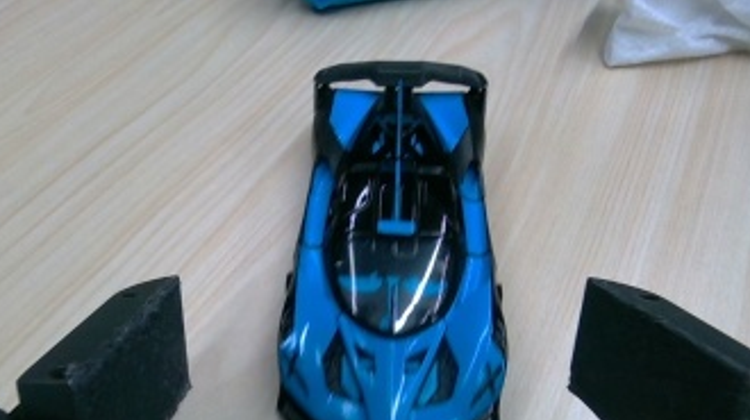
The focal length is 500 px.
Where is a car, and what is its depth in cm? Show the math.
Position in the image: (392, 321)
Endpoints: (294, 264), (494, 264)
Size in the image = 494 − 294 = 200 px
Real size ≈ 6.4 cm
Distance = focal length × real size / size in the image = 500 × 6.4 / 200 = 16.0 cm
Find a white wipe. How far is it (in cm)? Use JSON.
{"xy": [669, 28], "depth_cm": 23.5}
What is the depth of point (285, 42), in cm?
26.8
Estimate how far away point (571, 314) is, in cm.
17.1
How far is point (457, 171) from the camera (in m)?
0.174
